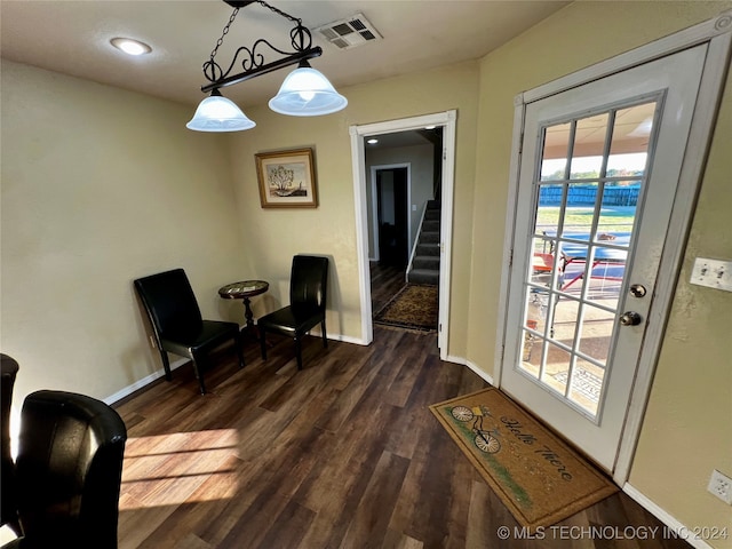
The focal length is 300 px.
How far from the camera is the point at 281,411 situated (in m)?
2.12

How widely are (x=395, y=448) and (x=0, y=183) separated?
9.03 feet

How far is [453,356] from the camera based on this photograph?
8.68 ft

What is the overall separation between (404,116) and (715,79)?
165 centimetres

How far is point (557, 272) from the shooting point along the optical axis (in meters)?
1.71

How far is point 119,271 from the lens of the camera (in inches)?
89.3

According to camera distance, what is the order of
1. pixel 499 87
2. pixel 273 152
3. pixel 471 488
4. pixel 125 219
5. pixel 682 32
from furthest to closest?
pixel 273 152
pixel 125 219
pixel 499 87
pixel 471 488
pixel 682 32

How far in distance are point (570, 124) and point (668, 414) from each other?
4.69ft

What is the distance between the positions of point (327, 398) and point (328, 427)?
288 millimetres

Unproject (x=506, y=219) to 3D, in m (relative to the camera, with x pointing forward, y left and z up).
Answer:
(1.98, -0.93, 0.37)

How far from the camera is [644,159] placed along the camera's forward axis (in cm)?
127

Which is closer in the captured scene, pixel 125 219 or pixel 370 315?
pixel 125 219

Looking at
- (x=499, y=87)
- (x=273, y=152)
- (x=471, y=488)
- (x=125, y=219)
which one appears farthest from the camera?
(x=273, y=152)

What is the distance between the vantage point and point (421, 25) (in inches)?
61.8

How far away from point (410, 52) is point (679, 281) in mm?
1851

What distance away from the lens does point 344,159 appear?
101 inches

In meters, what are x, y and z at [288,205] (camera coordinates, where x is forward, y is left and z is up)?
(2.93, 0.76, 0.68)

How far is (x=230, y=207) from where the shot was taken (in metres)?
3.14

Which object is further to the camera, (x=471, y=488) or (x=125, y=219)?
(x=125, y=219)

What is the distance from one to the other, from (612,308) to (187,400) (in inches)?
111

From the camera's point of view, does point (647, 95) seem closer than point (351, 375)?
Yes

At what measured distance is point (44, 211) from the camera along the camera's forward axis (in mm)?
1868

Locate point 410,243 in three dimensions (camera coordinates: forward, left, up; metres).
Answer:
(6.06, -0.90, 0.64)
